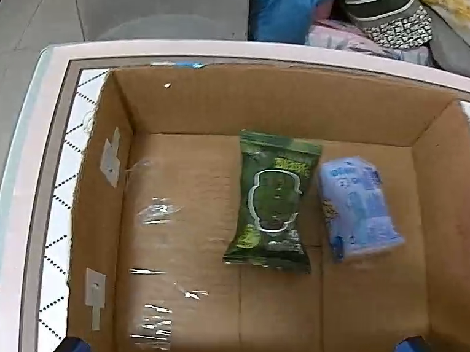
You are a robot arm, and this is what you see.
If the robot was trying to centre the blue tube pack, did its aim overshoot to the right? no
Suppose you stand behind the camera facing the same way. Which shoulder, left or right, is the blue tube pack closer to? right
